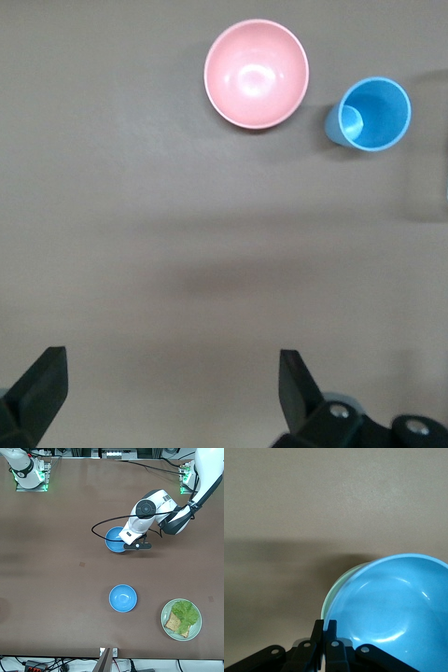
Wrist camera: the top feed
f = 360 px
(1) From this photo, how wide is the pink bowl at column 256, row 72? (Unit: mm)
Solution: 138 mm.
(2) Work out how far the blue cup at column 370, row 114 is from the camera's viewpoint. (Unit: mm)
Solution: 492 mm.
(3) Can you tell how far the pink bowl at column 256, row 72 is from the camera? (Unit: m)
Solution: 0.506 m.
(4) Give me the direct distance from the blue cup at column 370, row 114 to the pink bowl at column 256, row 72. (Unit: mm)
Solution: 167 mm.
